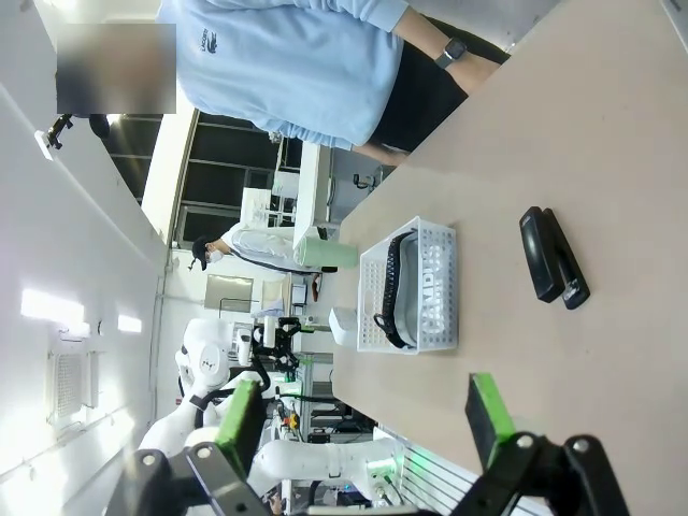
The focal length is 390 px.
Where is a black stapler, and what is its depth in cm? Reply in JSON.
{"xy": [555, 271], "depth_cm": 34.6}
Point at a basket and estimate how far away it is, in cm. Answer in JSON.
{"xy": [438, 305], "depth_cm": 58.1}
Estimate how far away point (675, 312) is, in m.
0.238
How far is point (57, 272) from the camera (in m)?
2.145
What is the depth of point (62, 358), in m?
2.155
